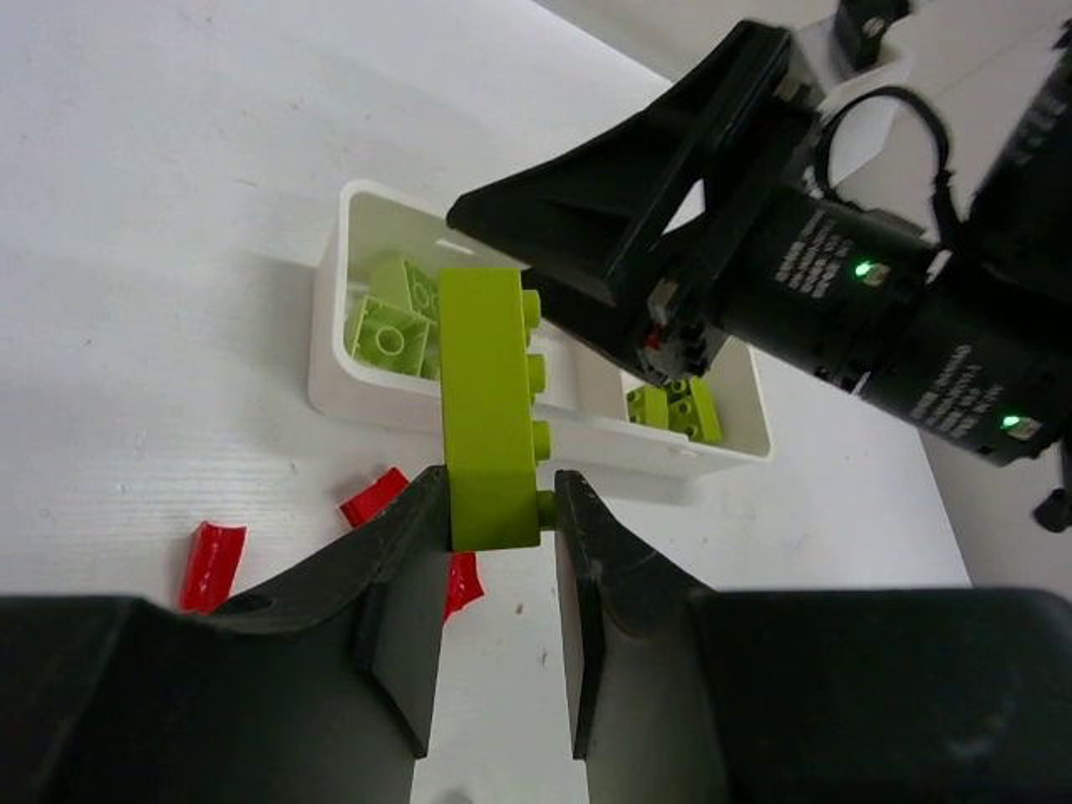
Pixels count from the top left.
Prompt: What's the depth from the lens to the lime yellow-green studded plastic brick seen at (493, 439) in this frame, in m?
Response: 0.144m

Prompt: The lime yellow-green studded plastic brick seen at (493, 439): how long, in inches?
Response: 2.5in

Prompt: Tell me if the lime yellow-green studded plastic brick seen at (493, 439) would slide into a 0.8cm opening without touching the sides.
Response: no

